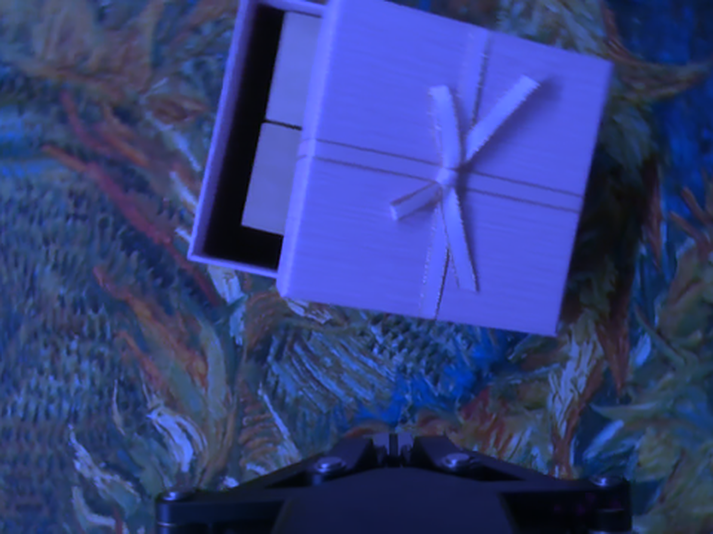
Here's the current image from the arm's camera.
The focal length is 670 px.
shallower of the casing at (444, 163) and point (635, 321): casing at (444, 163)
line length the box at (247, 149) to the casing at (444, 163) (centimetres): 11.3
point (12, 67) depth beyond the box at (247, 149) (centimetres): 7.5
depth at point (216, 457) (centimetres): 43.9
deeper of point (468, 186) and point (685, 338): point (685, 338)
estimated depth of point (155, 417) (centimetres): 44.3
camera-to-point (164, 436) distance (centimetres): 44.2
